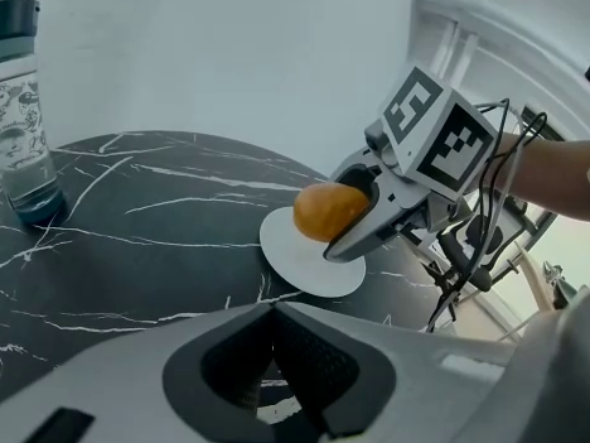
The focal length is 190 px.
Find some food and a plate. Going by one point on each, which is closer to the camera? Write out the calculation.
Food: at (328, 211), depth ≈ 18.2 cm
Plate: at (300, 266), depth ≈ 22.5 cm
Depths: 18.2 < 22.5
Answer: food
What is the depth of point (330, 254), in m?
0.186
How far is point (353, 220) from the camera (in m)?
0.180
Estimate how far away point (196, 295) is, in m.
0.163
